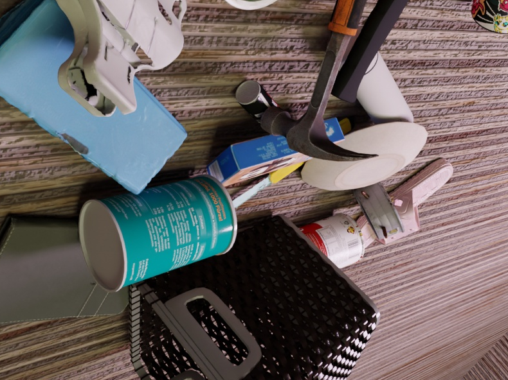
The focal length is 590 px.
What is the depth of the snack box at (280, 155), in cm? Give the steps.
Edges: (207, 174), (342, 128)
Actual size across the view ≈ 17.5 cm
Size in the image = √((342 − 207)² + (174 − 128)²) = 143 px
Depth = focal length × actual size ÷ size in the image = 590 × 17.5 ÷ 143 = 72.2 cm
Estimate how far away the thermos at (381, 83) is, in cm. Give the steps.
Edges: (376, 52), (413, 121)
Actual size across the view ≈ 10.1 cm
Size in the image = √((413 − 376)² + (121 − 52)²) = 78 px
Depth = focal length × actual size ÷ size in the image = 590 × 10.1 ÷ 78 = 76.4 cm
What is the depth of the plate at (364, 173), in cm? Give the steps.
Edges: (301, 178), (427, 136)
Actual size across the view ≈ 18.9 cm
Size in the image = √((427 − 301)² + (178 − 136)²) = 133 px
Depth = focal length × actual size ÷ size in the image = 590 × 18.9 ÷ 133 = 83.8 cm
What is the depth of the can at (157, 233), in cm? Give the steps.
Edges: (82, 250), (236, 215)
Actual size across the view ≈ 17.8 cm
Size in the image = √((236 − 82)² + (250 − 215)²) = 158 px
Depth = focal length × actual size ÷ size in the image = 590 × 17.8 ÷ 158 = 66.5 cm
